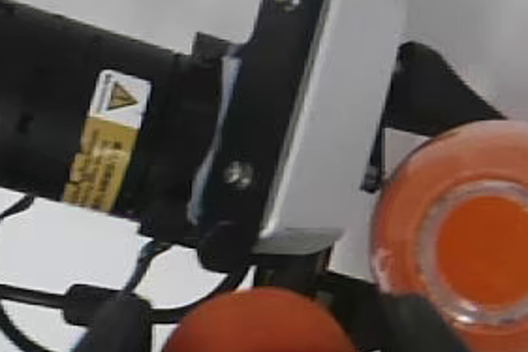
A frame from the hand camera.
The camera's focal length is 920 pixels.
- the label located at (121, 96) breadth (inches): 0.6
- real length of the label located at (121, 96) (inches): 1.7
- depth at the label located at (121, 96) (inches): 10.6
